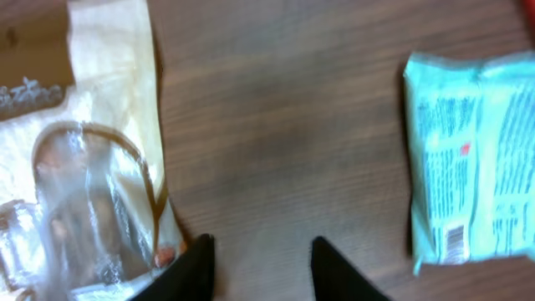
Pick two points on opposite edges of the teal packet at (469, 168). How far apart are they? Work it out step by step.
Actual size ≈ 12.1 cm
Endpoints: (469, 61), (470, 260)
Size in the image = √((470 − 469)² + (260 − 61)²) = 199 px
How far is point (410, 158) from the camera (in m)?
0.160
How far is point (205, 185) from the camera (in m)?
0.175
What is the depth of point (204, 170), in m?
0.173
